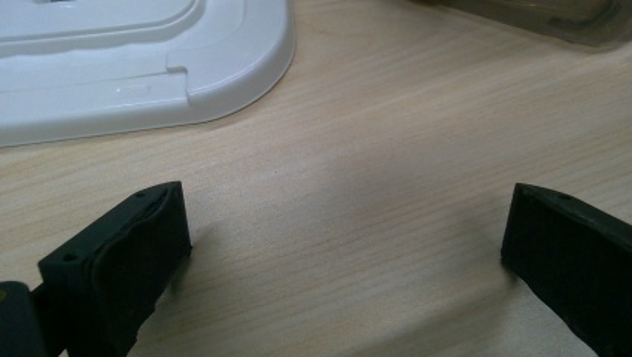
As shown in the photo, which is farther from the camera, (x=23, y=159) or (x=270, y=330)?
(x=23, y=159)

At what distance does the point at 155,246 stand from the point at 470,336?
3.36 inches

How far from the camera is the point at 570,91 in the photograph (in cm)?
12.5

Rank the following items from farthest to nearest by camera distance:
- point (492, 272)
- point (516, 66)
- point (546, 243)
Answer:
point (516, 66) → point (492, 272) → point (546, 243)

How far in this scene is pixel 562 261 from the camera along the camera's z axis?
69 mm

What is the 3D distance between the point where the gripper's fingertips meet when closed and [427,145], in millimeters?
36

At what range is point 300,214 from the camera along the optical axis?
10.4 centimetres

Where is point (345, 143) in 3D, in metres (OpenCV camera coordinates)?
(0.010, -0.013, 0.116)

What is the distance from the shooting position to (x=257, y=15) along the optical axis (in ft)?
0.417

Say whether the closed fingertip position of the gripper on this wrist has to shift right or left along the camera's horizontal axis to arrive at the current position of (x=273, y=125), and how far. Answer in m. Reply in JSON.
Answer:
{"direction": "left", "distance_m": 0.025}

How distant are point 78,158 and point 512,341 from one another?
0.150m

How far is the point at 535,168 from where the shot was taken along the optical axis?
4.37 inches

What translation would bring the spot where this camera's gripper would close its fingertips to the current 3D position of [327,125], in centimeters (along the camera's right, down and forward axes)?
(-0.5, -2.7, 0.5)

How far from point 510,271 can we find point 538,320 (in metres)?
0.014

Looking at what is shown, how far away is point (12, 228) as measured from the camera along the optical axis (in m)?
0.103

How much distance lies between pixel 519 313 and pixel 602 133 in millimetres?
77

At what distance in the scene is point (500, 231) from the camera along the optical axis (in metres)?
0.102

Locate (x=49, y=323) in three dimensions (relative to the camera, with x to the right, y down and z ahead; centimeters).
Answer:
(-4.5, 2.4, 5.4)

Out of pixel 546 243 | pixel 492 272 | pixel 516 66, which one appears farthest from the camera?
pixel 516 66

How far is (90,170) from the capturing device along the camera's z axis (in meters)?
0.111

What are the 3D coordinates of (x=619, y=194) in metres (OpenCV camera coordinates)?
(0.101, 0.005, 0.107)

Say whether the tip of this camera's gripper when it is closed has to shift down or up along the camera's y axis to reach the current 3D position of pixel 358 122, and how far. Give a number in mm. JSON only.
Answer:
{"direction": "up", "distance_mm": 28}

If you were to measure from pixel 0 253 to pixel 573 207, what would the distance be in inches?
6.17

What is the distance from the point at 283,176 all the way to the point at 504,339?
0.081 m

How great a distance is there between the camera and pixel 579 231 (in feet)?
0.213

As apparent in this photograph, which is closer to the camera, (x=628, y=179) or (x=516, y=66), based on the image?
(x=628, y=179)

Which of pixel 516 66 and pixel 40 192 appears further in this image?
pixel 516 66
